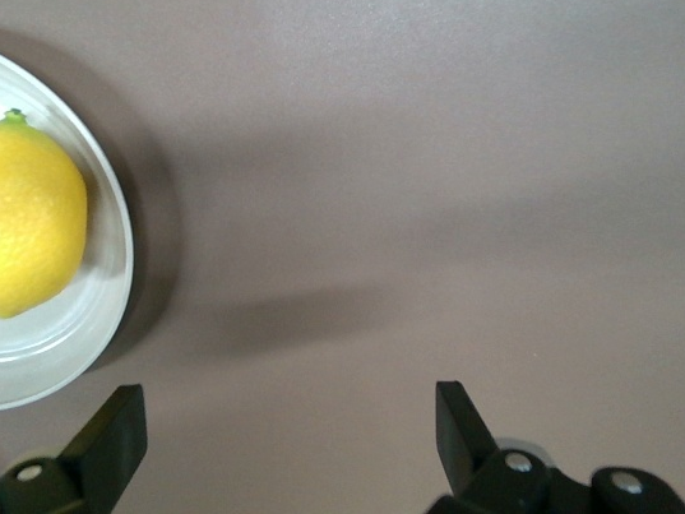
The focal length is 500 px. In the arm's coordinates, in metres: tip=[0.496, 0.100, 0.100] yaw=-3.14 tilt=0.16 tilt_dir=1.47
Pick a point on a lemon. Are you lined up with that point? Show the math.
Lemon: pixel (5, 200)
Where the gripper would land: (305, 264)
Error right in the image ≈ -0.118 m
Error up in the image ≈ 0.052 m
Image right, in the arm's axes = (cos(yaw), sin(yaw)) = (cos(-3.14), sin(-3.14)) = (-1.000, -0.002)
Image up, in the arm's axes = (-sin(yaw), cos(yaw)) = (0.002, -1.000)
Move = error right × image right + error up × image up = -0.118 × (-1.000, -0.002) + 0.052 × (0.002, -1.000) = (0.118, -0.052) m
Goal = tip + move = (0.496, 0.100) + (0.118, -0.052) = (0.614, 0.048) m
Length of the move = √(0.118² + (-0.052)²) = 0.129 m
Lined up (within 0.02 m)? 0.129 ≥ 0.02, so no
